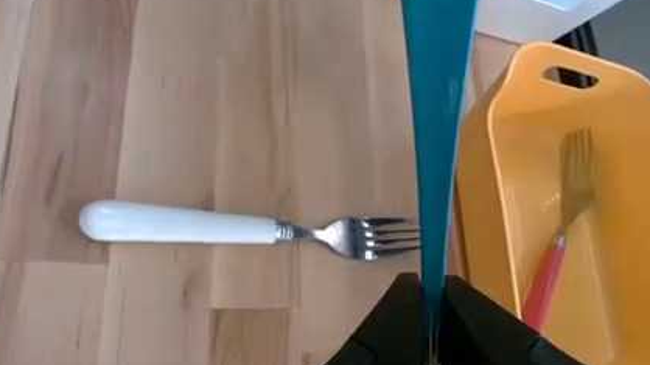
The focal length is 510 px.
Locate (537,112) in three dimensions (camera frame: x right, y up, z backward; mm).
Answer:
(149, 49, -342)

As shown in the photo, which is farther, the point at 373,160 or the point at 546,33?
the point at 546,33

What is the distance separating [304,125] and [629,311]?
0.820 feet

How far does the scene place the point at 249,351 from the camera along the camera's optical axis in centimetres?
23.8

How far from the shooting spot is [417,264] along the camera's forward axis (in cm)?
28.9

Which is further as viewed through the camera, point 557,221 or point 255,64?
point 557,221

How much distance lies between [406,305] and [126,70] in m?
0.225

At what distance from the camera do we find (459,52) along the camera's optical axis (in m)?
0.076

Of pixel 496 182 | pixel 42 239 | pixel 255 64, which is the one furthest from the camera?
pixel 255 64

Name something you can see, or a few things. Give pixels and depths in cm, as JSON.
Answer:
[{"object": "blue-handled fork", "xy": [431, 98], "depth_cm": 7.9}, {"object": "red-handled fork", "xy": [557, 249], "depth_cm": 31.4}]

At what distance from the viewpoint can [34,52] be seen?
0.252 metres

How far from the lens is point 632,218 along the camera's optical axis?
1.056 feet

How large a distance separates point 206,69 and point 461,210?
0.555ft

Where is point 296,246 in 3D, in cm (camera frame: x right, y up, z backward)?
(-1.4, -3.3, -26.6)

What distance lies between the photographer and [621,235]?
1.075 ft

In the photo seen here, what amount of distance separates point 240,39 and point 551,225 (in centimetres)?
23.6

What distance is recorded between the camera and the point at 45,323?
214 mm

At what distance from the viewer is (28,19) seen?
25.6 centimetres
